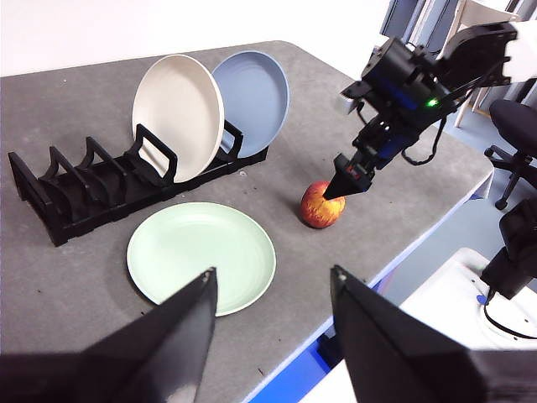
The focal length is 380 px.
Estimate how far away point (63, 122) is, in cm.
70.9
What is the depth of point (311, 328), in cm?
50.5
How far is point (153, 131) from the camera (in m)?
0.66
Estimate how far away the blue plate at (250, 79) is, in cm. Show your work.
Real size ≈ 18.4 cm
Edge pixels: (240, 52), (270, 142)
Size in pixels = √((270 − 240)² + (142 − 52)²) = 95 px
Depth = focal length × real size ÷ size in pixels = 380 × 18.4 ÷ 95 = 73.6 cm
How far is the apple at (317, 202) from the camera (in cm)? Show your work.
Real size ≈ 6.9 cm
Edge pixels: (306, 190), (335, 220)
Size in pixels = √((335 − 306)² + (220 − 190)²) = 42 px
Depth = focal length × real size ÷ size in pixels = 380 × 6.9 ÷ 42 = 62.4 cm
